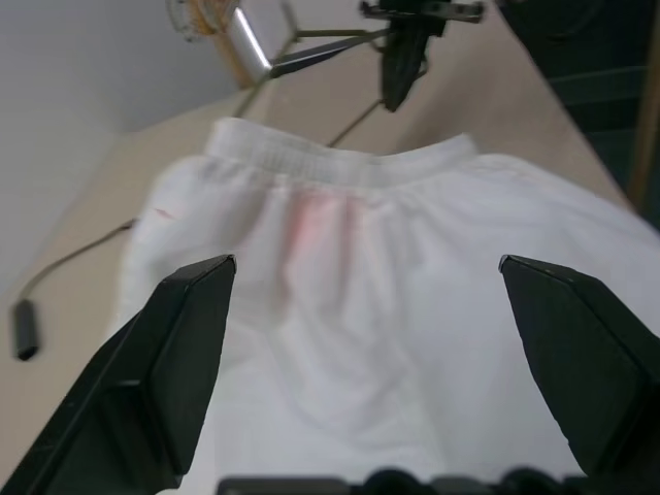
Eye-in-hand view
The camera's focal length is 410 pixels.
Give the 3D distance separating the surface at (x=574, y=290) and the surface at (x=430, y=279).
Around 252 mm, point to point.
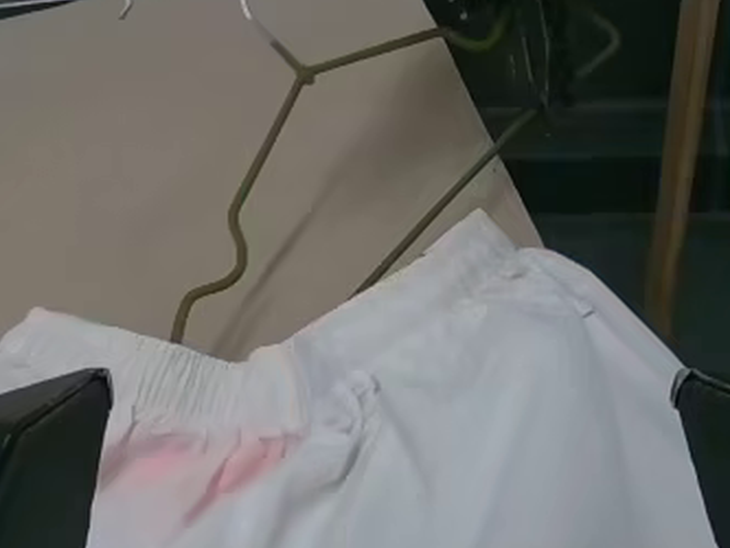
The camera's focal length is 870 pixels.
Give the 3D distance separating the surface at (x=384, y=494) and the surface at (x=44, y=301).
Around 210 mm, point to point.
